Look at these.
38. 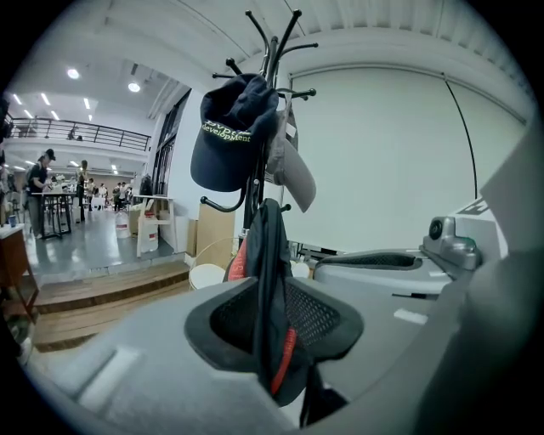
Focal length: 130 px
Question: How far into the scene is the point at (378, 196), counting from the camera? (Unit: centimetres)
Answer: 80

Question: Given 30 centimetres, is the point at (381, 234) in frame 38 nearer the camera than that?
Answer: No.

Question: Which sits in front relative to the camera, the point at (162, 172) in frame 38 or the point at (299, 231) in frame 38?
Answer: point at (299, 231) in frame 38

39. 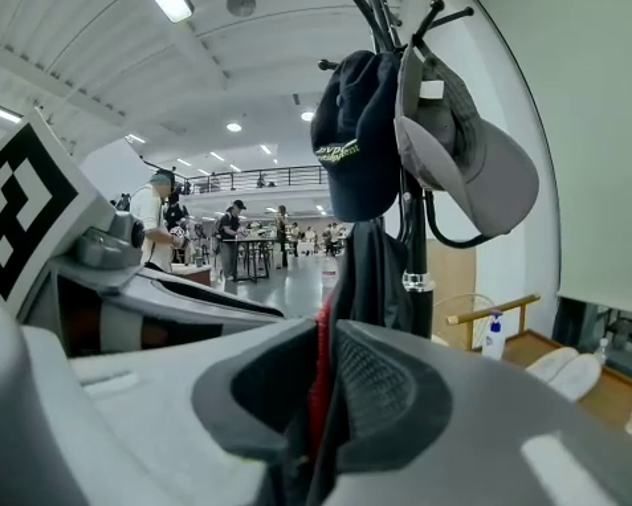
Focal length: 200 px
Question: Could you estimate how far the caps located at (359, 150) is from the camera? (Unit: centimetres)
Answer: 23

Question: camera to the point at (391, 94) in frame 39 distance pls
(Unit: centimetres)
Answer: 20

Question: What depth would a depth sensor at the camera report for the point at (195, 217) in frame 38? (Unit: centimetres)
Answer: 152

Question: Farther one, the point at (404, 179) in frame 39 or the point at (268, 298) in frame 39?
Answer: point at (268, 298) in frame 39

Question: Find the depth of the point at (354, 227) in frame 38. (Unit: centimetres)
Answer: 88

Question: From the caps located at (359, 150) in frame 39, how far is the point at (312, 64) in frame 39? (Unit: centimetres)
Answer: 232

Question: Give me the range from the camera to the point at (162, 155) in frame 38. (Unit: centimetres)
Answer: 327

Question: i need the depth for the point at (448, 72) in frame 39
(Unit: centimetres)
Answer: 18

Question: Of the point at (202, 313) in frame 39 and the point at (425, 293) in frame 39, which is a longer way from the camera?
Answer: point at (425, 293) in frame 39

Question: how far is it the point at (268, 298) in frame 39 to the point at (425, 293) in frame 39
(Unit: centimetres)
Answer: 245

